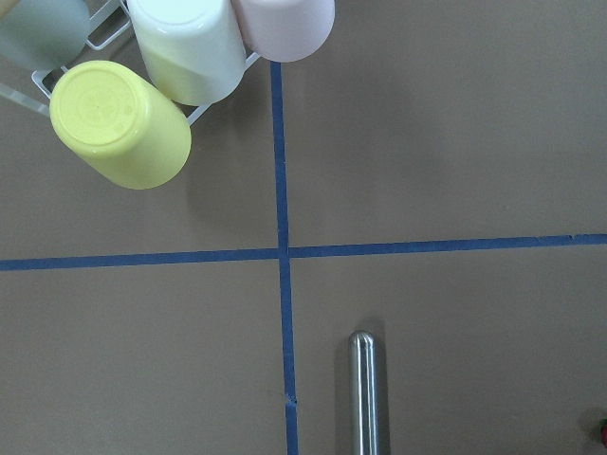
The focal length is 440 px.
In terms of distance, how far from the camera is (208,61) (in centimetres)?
28.2

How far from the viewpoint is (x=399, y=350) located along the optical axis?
1.324 ft

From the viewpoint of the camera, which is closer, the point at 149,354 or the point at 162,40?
the point at 162,40

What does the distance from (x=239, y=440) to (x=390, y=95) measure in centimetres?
34.6

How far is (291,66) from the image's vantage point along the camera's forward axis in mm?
407

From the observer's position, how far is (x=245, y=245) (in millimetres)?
406

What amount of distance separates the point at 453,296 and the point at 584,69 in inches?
9.56

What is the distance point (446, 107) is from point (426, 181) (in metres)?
0.071

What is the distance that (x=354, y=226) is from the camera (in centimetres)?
40.5

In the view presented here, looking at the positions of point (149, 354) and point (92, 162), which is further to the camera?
point (149, 354)

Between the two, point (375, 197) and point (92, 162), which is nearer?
point (92, 162)

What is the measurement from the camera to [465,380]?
15.87 inches

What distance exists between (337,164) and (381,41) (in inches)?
4.78

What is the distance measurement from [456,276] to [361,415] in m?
0.151

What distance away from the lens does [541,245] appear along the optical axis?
0.404 metres

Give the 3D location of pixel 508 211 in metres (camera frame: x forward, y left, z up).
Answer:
(0.405, -0.188, 0.017)

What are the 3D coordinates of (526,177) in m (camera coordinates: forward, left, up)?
(0.405, -0.205, 0.048)

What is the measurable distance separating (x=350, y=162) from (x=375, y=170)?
24 millimetres

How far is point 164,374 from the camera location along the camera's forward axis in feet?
1.326

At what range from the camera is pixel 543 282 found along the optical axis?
1.326ft

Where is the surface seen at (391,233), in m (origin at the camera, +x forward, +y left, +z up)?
(0.405, -0.080, -0.003)
